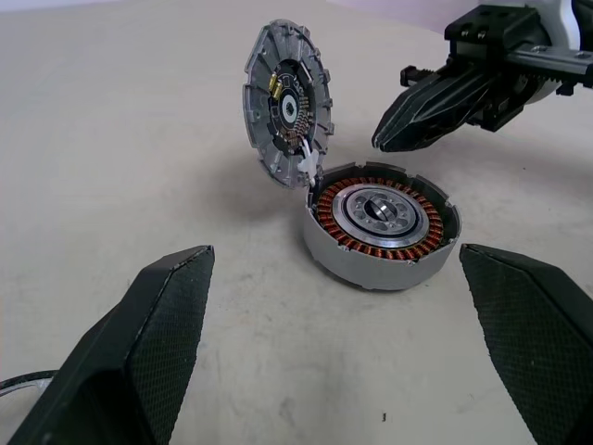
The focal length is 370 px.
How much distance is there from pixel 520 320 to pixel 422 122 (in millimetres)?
125

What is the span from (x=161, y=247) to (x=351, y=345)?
117 millimetres

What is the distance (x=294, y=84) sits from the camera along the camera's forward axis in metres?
0.20

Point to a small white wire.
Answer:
[306, 165]

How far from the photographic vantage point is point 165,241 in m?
0.21

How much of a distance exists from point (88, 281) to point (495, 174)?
30.5cm

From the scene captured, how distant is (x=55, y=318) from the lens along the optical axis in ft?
0.57

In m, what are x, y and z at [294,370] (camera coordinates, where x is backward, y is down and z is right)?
(-0.165, 0.066, -0.001)

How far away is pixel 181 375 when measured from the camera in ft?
0.25

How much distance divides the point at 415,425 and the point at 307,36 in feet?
0.64

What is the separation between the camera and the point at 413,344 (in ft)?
0.59

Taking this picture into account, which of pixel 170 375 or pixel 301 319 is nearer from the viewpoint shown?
pixel 170 375

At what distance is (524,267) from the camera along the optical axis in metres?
0.08

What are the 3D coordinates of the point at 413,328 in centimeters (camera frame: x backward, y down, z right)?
(-18.7, 5.3, 6.0)

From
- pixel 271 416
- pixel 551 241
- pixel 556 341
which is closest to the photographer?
pixel 556 341

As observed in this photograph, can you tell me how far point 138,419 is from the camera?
0.199 ft

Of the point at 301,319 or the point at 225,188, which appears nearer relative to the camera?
the point at 301,319

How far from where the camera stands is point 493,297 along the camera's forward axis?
0.284 ft
